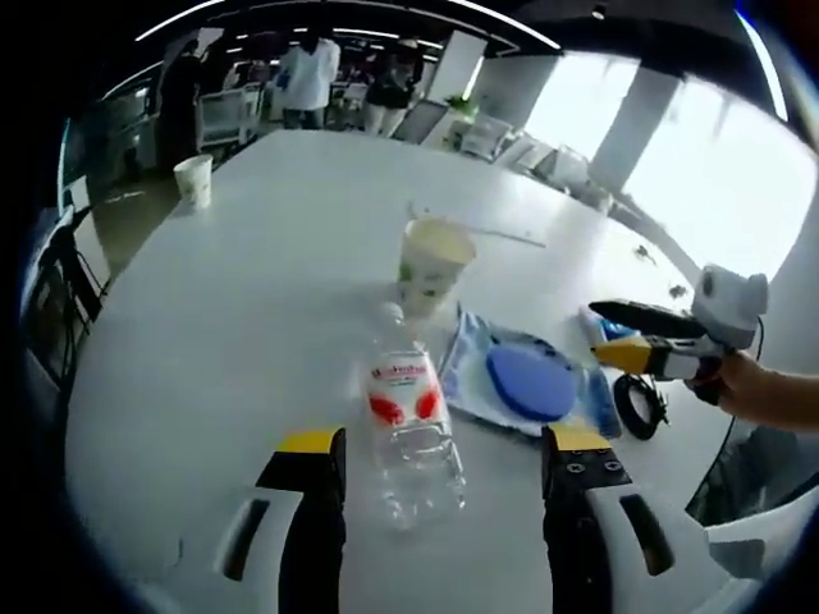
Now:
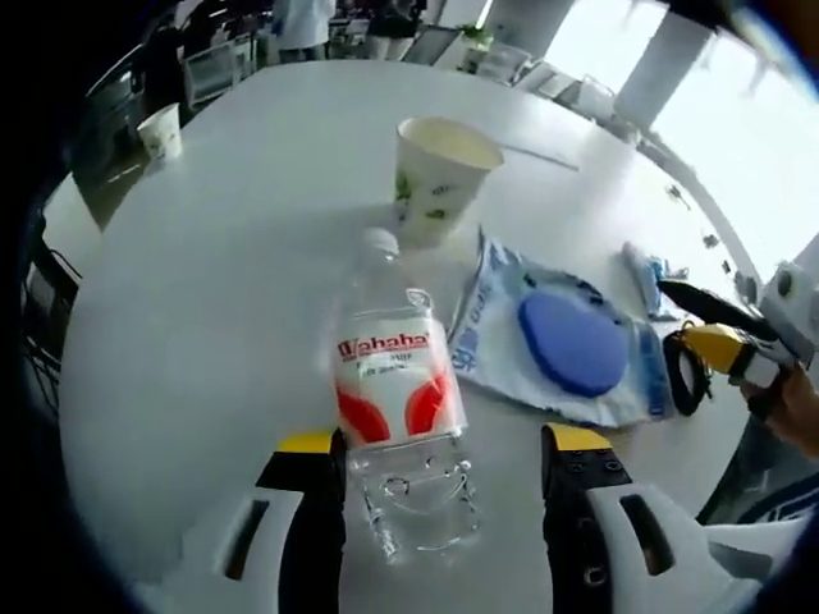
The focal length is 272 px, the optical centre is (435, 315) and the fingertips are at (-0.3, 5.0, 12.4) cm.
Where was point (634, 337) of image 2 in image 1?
[583, 378]
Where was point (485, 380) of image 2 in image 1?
[463, 406]
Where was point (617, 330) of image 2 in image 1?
[568, 374]
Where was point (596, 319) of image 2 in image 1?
[550, 365]
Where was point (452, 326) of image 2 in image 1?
[439, 369]
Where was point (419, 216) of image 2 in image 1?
[416, 294]
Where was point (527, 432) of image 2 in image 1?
[496, 445]
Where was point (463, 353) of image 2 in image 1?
[447, 387]
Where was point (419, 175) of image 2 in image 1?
[417, 265]
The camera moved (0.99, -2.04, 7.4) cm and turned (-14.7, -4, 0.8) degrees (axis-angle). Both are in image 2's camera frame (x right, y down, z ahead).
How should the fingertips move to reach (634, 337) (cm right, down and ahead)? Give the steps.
In image 1: (583, 378)
Lens distortion: too large to triangulate
Depth ≈ 20.8 cm
Right of the camera ≈ 18.9 cm
Down from the camera ≈ 2.0 cm
From the fingertips = (right, down, depth) - fingertips = (18.9, 2.0, 20.8) - (-0.3, 5.0, 12.4) = (19.2, -3.0, 8.4) cm
Would the fingertips close on that exact spot? no
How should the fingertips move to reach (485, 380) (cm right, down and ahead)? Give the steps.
In image 1: (463, 406)
Lens distortion: small
Without the rotation = (463, 406) rotated by (14.7, 4, -0.8) degrees = (481, 333)
Disparity in y = 333 - 380 = -47 px
Pixels from centre = 333 - 315 = 18 px
Depth = (focal length × move down - pixels from centre × move ahead) / disparity = (272 × (-2.04) - 18 × 7.4) / (-47) = (-554.88 - 133.2) / (-47) = -688.08 / (-47) = 14.6 cm
Right of the camera ≈ 2.8 cm
Down from the camera ≈ 3.6 cm
From the fingertips = (right, down, depth) - fingertips = (2.8, 3.6, 14.6) - (-0.3, 5.0, 12.4) = (3.1, -1.4, 2.2) cm
Would the fingertips close on that exact spot? no
